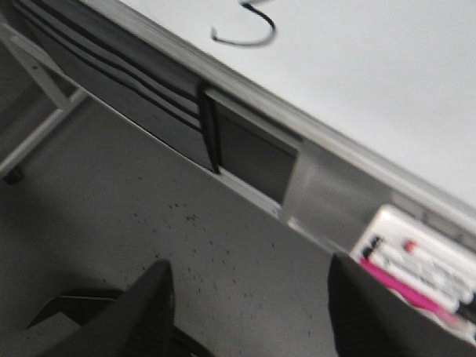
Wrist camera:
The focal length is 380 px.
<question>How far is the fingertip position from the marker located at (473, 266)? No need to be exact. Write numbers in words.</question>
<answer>Three hundred seventy-two millimetres</answer>
